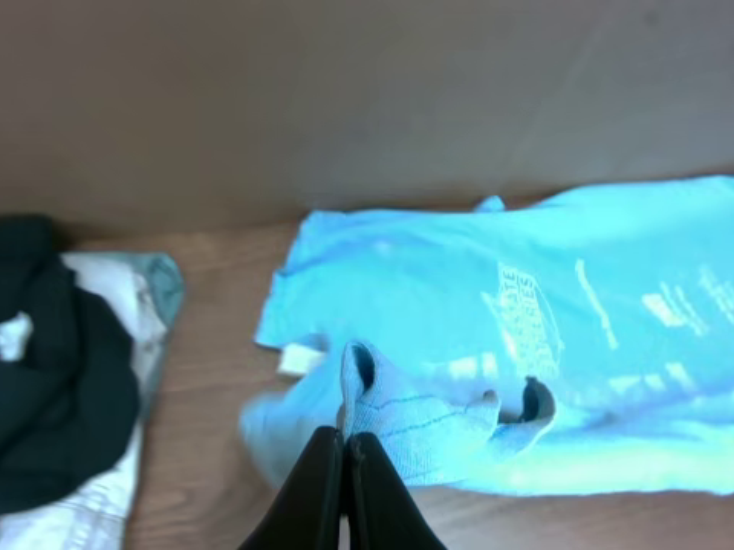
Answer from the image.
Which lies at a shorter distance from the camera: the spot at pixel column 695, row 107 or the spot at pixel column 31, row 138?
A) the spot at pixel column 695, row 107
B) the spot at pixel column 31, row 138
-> B
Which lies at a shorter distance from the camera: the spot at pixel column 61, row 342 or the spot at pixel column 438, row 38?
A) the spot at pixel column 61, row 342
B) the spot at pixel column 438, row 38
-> B
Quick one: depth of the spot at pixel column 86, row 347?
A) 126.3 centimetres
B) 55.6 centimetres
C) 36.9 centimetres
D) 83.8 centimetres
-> C
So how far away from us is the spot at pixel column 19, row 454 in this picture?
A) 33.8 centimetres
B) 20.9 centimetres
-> A
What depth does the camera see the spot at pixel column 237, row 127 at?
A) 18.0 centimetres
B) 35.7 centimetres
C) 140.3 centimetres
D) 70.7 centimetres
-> B
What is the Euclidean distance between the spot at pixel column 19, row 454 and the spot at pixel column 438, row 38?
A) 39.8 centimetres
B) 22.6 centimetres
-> A
